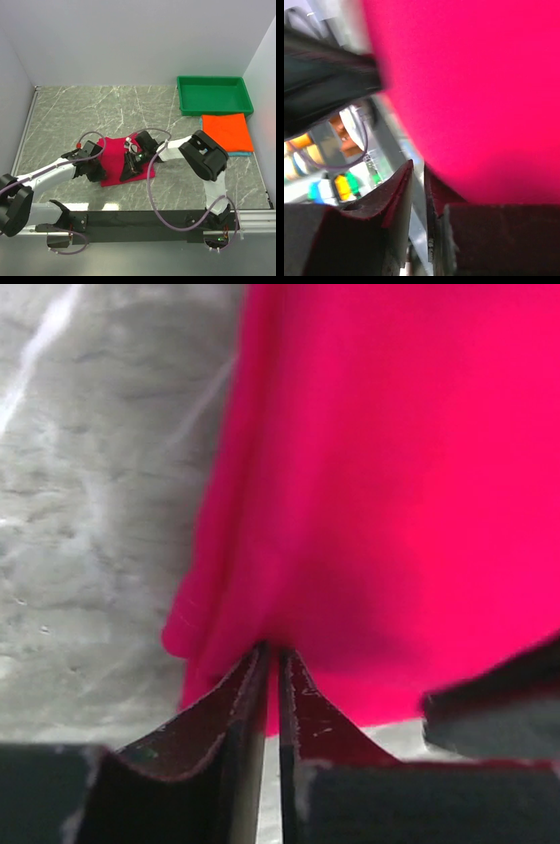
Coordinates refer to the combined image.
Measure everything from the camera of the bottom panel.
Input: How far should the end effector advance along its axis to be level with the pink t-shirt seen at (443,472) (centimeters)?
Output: 2.8 centimeters
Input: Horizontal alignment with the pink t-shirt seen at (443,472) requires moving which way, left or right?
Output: right
